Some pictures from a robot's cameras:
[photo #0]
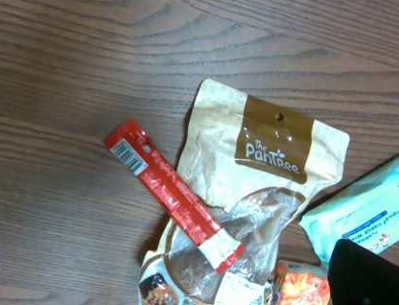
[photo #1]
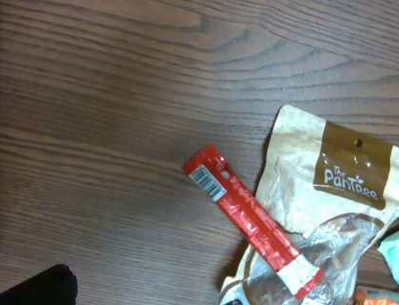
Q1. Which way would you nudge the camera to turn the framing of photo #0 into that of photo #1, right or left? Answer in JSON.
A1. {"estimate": "left"}

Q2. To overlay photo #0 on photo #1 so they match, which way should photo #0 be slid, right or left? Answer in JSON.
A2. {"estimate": "right"}

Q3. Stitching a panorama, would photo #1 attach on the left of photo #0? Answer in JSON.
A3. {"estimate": "yes"}

